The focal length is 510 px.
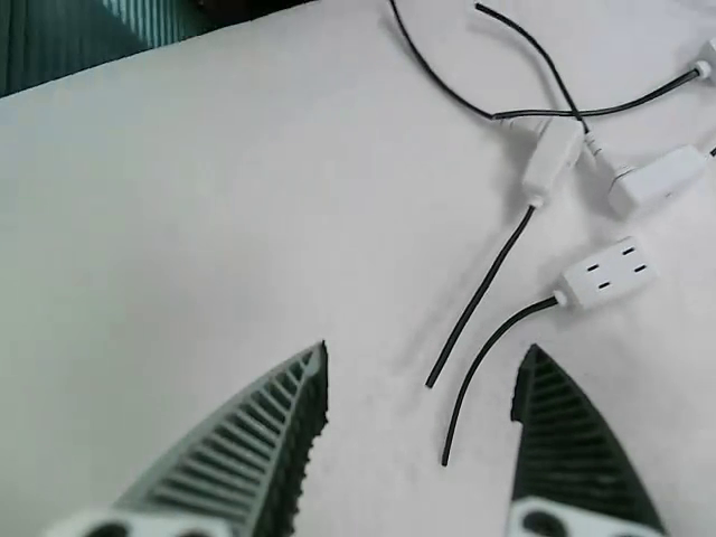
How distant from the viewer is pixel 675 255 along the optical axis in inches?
11.33

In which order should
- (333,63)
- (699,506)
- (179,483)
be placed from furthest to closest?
(333,63), (699,506), (179,483)

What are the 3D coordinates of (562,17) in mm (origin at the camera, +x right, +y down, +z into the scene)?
(131, -148, 310)

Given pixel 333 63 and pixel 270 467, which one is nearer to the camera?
pixel 270 467

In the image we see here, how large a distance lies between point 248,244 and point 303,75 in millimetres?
118

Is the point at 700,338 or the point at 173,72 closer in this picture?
the point at 700,338

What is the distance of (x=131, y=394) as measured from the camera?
340mm

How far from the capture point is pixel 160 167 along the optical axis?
1.157ft

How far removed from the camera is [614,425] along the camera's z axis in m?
0.284

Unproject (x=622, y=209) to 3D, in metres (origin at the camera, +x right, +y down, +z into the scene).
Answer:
(0.159, -0.030, 0.294)

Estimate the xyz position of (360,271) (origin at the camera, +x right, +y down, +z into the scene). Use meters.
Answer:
(0.009, 0.006, 0.319)

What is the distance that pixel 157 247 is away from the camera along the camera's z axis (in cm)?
34.8

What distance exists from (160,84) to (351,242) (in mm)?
178

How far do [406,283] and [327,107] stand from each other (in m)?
0.126

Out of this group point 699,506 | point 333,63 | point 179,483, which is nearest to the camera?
point 179,483

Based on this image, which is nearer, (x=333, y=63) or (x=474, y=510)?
(x=474, y=510)

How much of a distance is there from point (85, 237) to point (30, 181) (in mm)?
64

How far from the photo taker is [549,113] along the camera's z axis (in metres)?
0.304

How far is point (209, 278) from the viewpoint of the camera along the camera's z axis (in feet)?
1.111

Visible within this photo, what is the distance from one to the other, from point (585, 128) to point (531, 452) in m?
0.256

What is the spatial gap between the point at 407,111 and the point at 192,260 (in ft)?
0.563

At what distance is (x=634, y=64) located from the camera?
0.300m

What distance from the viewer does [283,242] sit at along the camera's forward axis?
331 millimetres
